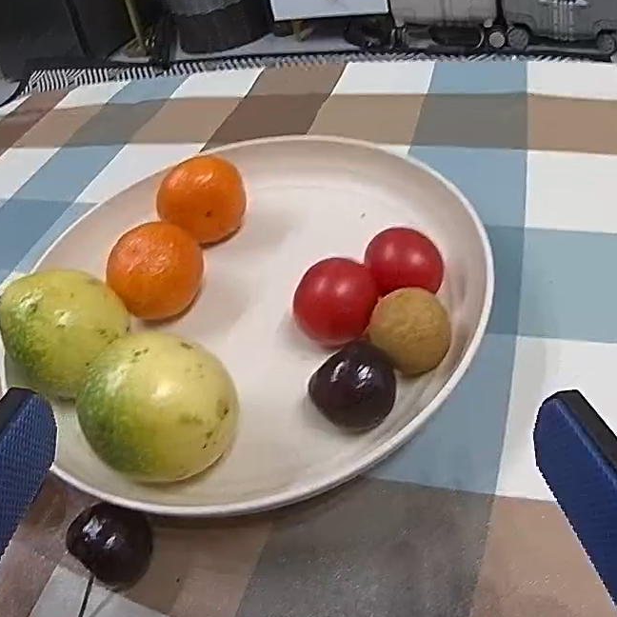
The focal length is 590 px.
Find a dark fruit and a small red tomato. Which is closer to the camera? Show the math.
Dark fruit: at (354, 381), depth ≈ 17.2 cm
Small red tomato: at (339, 295), depth ≈ 19.6 cm
Depths: 17.2 < 19.6
Closer: dark fruit
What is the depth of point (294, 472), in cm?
17.4
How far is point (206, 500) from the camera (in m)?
0.17
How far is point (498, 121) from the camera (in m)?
0.32
